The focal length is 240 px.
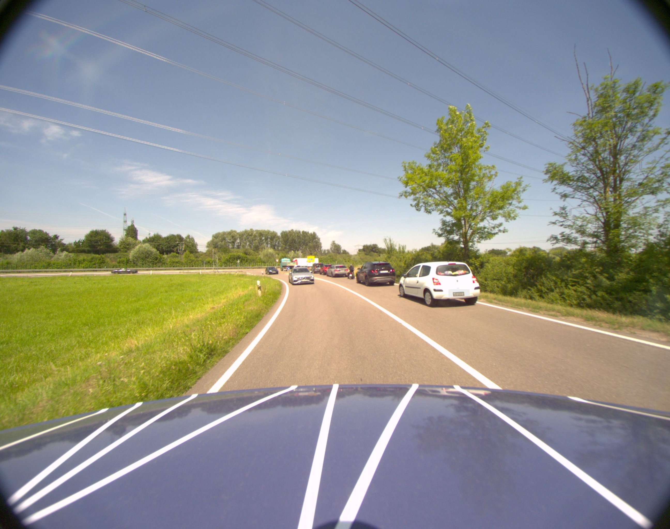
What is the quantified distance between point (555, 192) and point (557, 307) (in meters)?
4.38

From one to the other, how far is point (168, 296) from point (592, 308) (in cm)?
2284

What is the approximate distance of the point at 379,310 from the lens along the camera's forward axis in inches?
324

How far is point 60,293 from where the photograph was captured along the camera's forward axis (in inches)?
757

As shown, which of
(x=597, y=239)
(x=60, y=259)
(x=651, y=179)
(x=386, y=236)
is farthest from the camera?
(x=60, y=259)

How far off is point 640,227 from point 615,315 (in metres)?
2.37

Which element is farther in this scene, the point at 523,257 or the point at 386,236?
the point at 386,236

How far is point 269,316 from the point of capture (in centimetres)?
814

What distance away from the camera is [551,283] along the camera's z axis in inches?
330

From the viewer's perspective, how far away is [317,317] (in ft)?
25.1

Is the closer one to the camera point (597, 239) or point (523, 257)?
point (597, 239)

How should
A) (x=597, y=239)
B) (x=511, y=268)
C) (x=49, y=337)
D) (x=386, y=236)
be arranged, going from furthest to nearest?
1. (x=386, y=236)
2. (x=511, y=268)
3. (x=49, y=337)
4. (x=597, y=239)

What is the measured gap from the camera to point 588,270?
7.78m

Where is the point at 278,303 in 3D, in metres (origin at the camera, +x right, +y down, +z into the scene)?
(-2.67, 1.67, 10.82)

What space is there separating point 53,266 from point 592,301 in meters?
90.4

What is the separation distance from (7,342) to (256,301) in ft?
26.5

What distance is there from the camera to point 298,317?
7.68 metres

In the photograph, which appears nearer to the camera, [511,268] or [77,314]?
[511,268]

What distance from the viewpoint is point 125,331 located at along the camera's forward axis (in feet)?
31.0

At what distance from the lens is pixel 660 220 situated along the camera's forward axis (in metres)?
6.12

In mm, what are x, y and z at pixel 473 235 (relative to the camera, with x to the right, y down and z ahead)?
(7865, -1809, 13494)

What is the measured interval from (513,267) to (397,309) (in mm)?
7035

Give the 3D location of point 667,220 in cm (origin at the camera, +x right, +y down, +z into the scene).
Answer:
(870, -122, 617)
